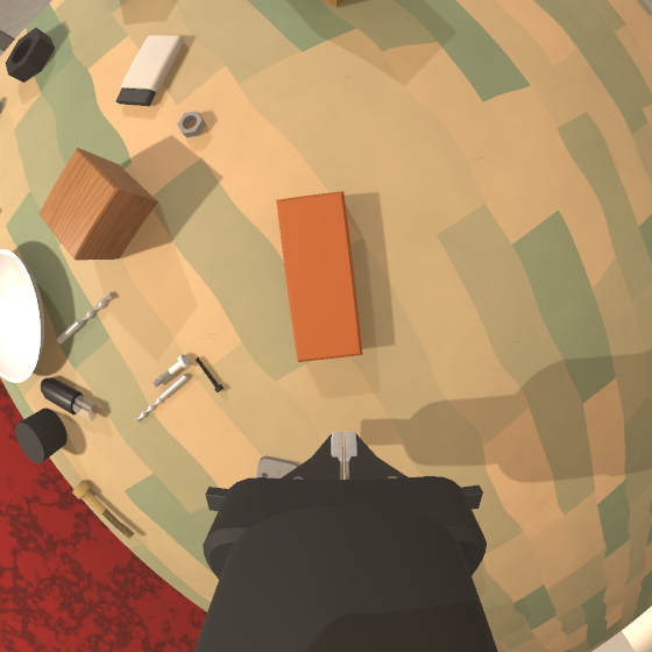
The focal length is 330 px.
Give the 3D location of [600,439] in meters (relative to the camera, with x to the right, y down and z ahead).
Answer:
(0.208, 0.086, 0.183)

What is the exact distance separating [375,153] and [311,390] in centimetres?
12.9

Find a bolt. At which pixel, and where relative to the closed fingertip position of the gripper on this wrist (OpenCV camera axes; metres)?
(210, 376), offset (-0.072, -0.033, 0.006)

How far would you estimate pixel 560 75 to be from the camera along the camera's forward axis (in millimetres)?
137

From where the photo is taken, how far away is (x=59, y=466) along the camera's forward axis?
194 millimetres

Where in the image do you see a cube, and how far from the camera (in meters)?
[96, 207], 0.120 meters

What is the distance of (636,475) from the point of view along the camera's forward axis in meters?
0.192

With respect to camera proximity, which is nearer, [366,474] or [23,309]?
[366,474]

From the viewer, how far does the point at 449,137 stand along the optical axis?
0.493 ft

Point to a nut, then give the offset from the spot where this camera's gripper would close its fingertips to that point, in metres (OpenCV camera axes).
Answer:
(186, 120), offset (-0.085, -0.172, -0.020)

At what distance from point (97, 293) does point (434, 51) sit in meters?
0.246

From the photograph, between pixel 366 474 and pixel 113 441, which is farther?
pixel 113 441

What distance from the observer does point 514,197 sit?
15.5 centimetres

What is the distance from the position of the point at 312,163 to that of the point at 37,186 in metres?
0.192

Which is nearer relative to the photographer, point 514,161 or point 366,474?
point 366,474

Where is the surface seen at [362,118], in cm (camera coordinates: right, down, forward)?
(1.9, -10.8, 14.9)

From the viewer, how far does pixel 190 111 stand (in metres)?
0.149

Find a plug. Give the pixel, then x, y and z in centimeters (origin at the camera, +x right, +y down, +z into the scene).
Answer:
(68, 398), at (-16.7, 4.7, 16.7)

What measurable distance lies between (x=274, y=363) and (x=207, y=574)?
0.200 meters

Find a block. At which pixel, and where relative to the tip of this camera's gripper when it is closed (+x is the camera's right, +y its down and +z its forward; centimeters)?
[319, 276], offset (-1.2, -8.2, -1.8)

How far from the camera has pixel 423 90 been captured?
0.145m

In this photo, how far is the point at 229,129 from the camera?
0.496 ft
